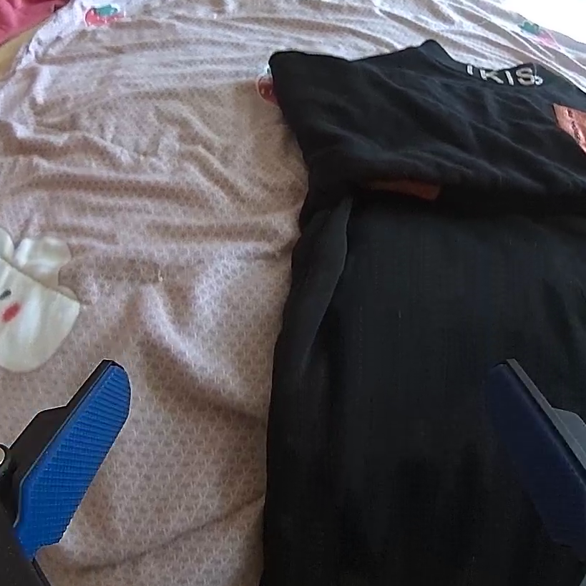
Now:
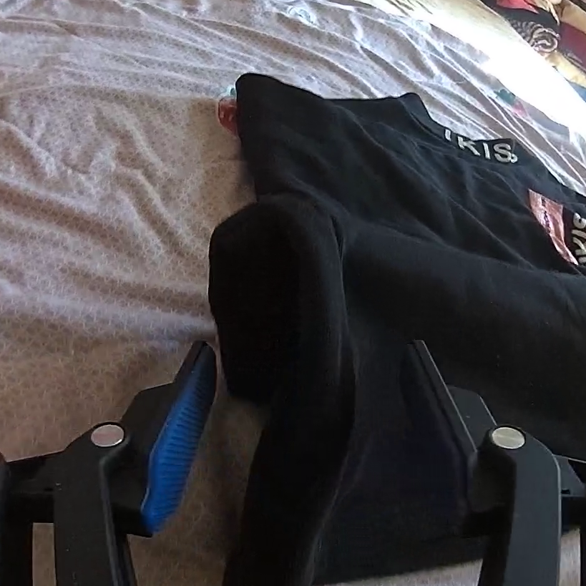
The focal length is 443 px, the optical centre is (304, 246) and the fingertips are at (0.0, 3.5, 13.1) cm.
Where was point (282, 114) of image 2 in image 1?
[310, 78]
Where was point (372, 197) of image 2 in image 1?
[397, 130]
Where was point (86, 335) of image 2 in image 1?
[170, 264]
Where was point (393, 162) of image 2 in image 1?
[415, 99]
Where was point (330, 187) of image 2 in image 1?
[359, 128]
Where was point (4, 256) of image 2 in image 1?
[98, 227]
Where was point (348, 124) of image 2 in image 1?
[370, 75]
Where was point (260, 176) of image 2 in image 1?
[300, 131]
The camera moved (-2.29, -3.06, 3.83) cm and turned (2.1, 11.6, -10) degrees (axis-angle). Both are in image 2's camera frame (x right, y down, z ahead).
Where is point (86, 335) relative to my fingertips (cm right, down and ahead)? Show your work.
Same point in image 1: (170, 264)
Lens distortion: too large to triangulate
Depth by eye ≈ 14.3 cm
Right of the camera ≈ -7.9 cm
Down from the camera ≈ 3.2 cm
From the fingertips = (right, down, depth) - fingertips = (-7.9, 3.2, 14.3) - (0.0, 3.5, 13.1) = (-7.9, -0.3, 1.2) cm
Between the fingers? no
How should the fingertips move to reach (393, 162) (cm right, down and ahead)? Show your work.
Same point in image 1: (415, 99)
Lens distortion: too large to triangulate
Depth by eye ≈ 26.1 cm
Right of the camera ≈ 5.4 cm
Down from the camera ≈ -5.1 cm
From the fingertips = (right, down, depth) - fingertips = (5.4, -5.1, 26.1) - (0.0, 3.5, 13.1) = (5.4, -8.6, 13.0) cm
Between the fingers? no
